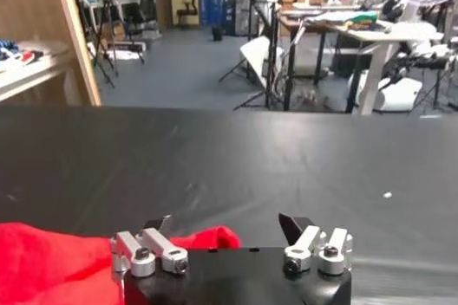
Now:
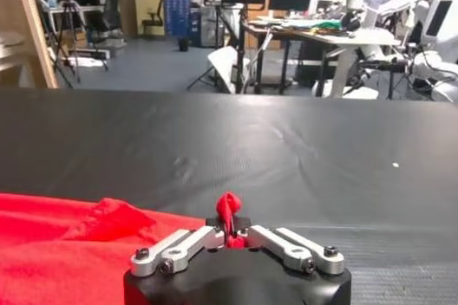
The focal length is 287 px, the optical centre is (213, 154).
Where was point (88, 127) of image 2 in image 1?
[120, 149]
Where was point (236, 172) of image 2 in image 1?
[241, 199]
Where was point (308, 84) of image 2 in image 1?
[345, 74]
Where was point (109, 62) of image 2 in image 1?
[145, 55]
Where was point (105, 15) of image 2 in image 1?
[141, 7]
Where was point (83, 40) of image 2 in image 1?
[121, 32]
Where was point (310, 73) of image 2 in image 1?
[347, 62]
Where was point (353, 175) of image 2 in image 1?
[347, 205]
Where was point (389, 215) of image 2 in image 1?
[370, 248]
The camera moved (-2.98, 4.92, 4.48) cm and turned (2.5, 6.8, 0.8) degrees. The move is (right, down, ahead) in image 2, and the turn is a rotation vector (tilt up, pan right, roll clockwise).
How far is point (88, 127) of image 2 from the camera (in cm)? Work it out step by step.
Match in image 1: (120, 149)
Lens distortion: small
With the camera's turn undone = (120, 149) rotated by (-2.5, -6.8, -0.8) degrees = (81, 163)
Shift in y = 163 - 127 = 36 px
Pixels from centre = 163 - 154 = 9 px
Depth = (focal length * move down - pixels from centre * move ahead) / shift = (287 * 4.92 - 9 * 4.48) / 36 = (1412.04 - 40.32) / 36 = 1371.72 / 36 = 38.1 cm
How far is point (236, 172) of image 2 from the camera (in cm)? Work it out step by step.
Match in image 1: (241, 199)
Lens distortion: small
With the camera's turn undone = (241, 199) rotated by (-2.5, -6.8, -0.8) degrees = (208, 212)
Shift in y = 212 - 172 = 40 px
Pixels from centre = 212 - 154 = 58 px
Depth = (focal length * move down - pixels from centre * move ahead) / shift = (287 * 4.92 - 58 * 4.48) / 40 = (1412.04 - 259.84) / 40 = 1152.2 / 40 = 28.8 cm
